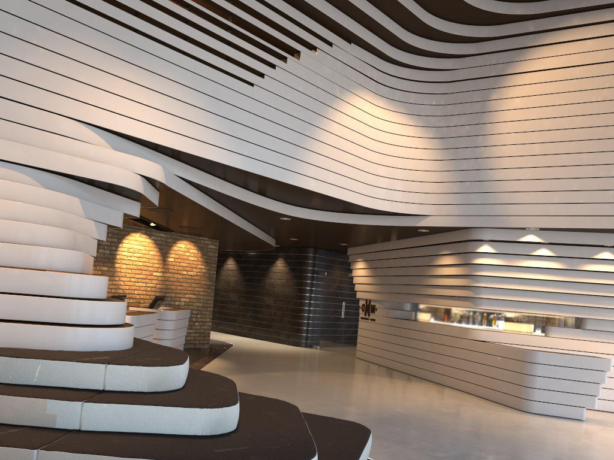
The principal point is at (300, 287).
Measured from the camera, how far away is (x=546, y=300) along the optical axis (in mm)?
8407

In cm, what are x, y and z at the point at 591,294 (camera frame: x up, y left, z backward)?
(-12, -457, -832)

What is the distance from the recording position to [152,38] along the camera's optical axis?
218 inches

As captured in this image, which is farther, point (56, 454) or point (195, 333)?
point (195, 333)

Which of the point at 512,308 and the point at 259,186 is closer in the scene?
the point at 259,186

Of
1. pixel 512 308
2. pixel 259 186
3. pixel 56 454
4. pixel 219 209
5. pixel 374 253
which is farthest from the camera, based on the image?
pixel 374 253

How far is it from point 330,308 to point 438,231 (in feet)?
17.7

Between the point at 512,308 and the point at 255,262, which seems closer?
the point at 512,308

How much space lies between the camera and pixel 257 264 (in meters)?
15.5

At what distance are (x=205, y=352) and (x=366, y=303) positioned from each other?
3.93m

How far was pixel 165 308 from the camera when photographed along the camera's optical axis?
1090cm

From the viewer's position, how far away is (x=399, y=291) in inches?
435

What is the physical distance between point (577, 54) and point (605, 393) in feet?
16.9

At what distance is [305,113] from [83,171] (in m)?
3.33

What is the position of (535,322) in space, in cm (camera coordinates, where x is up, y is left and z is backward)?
(-60, -394, -890)

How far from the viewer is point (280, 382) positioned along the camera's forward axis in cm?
840

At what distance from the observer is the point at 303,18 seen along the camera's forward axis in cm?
709

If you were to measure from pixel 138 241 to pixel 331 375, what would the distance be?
4.90 m

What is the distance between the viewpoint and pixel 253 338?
15.4m

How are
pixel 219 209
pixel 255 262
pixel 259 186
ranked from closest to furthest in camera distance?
pixel 259 186 < pixel 219 209 < pixel 255 262

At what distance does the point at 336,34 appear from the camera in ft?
25.1

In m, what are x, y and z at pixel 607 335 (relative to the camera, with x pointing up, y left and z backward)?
(-0.76, -4.84, -8.36)

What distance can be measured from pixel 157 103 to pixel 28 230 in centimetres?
219
